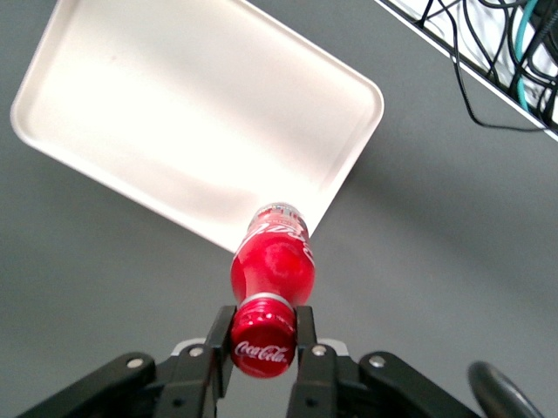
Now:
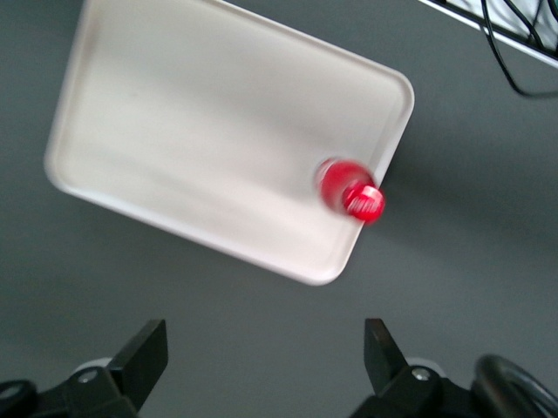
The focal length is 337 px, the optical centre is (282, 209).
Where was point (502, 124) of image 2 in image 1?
[457, 146]
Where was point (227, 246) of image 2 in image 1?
[186, 223]
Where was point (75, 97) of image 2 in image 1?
[48, 46]
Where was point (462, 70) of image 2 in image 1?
[429, 90]
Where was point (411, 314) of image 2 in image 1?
[353, 310]
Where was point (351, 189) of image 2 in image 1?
moved
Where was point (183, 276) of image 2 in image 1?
[137, 247]
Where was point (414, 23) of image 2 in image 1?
[393, 40]
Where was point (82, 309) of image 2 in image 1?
[23, 268]
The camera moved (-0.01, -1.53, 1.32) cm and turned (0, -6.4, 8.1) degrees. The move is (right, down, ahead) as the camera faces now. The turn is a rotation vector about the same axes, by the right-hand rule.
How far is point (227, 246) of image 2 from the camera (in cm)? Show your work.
In image 1: (186, 223)
Lens distortion: small
Corrected for the turn = (186, 223) rotated by (0, 6.4, -8.1) degrees = (228, 233)
Shift in y = 233 - 246 = -13 px
Pixels from centre = 233 - 209 = 24 px
Depth = (focal length * move down - pixels from centre * move ahead) / shift = (337 * (-1.53) - 24 * 1.32) / (-13) = (-515.61 - 31.68) / (-13) = -547.29 / (-13) = 42.1 cm
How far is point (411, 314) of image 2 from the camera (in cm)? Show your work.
In image 1: (353, 310)
Lens distortion: small
Corrected for the turn = (353, 310) rotated by (0, 6.4, -8.1) degrees = (408, 299)
Shift in y = 299 - 314 = -15 px
Pixels from centre = 299 - 209 = 90 px
Depth = (focal length * move down - pixels from centre * move ahead) / shift = (337 * (-1.53) - 90 * 1.32) / (-15) = (-515.61 - 118.8) / (-15) = -634.41 / (-15) = 42.3 cm
